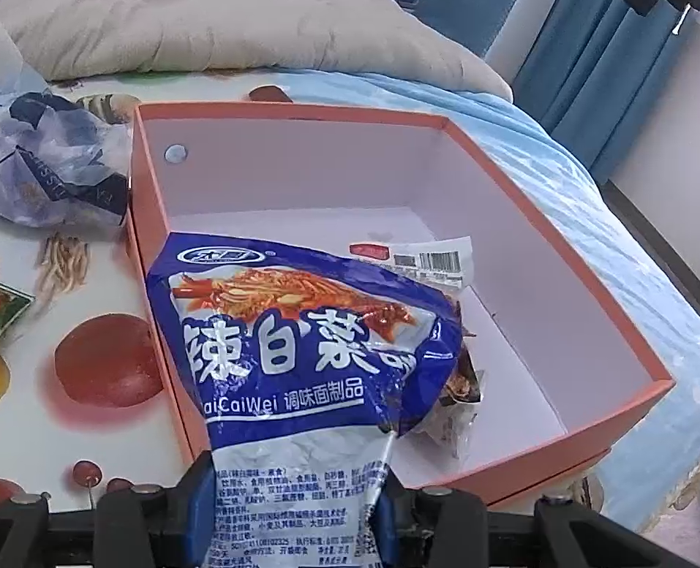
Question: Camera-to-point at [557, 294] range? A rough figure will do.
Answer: 431 millimetres

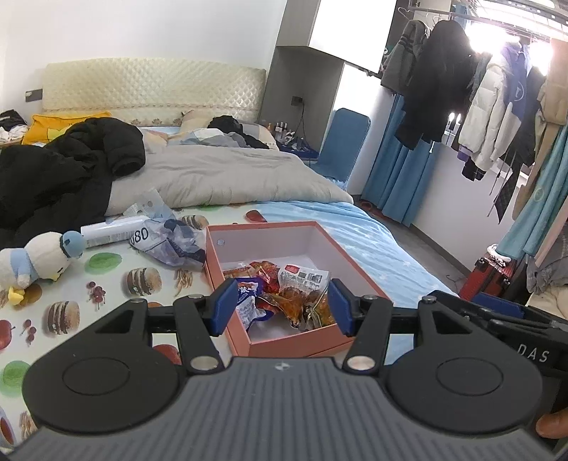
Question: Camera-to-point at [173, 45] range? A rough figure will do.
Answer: 1558 millimetres

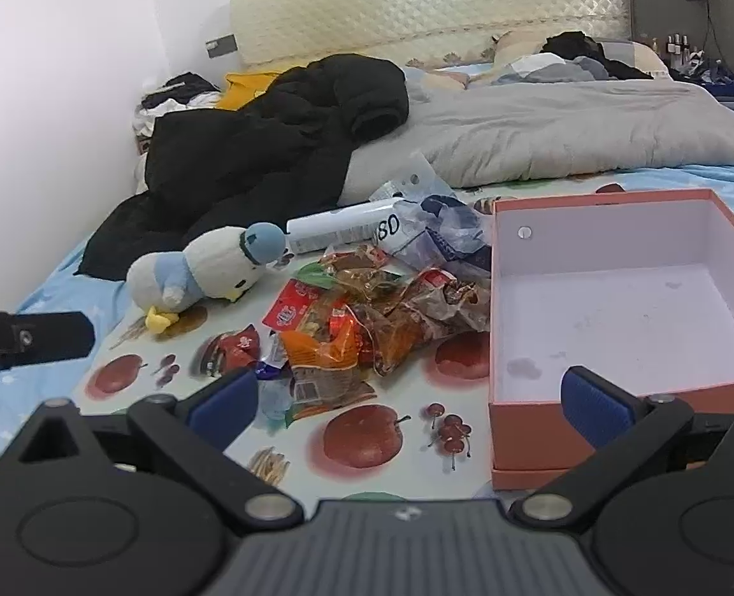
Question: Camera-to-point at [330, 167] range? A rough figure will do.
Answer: 898 millimetres

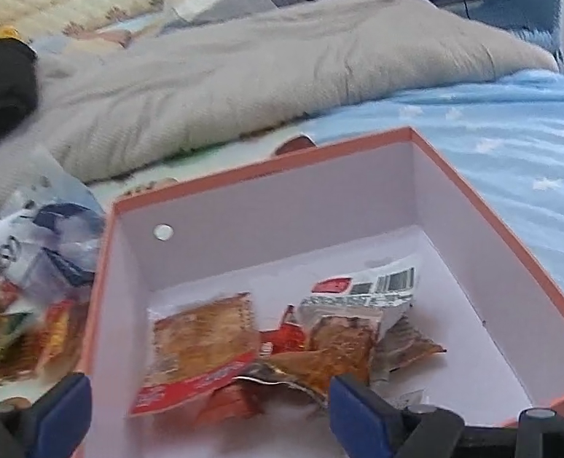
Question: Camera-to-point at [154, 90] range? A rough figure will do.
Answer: 856 millimetres

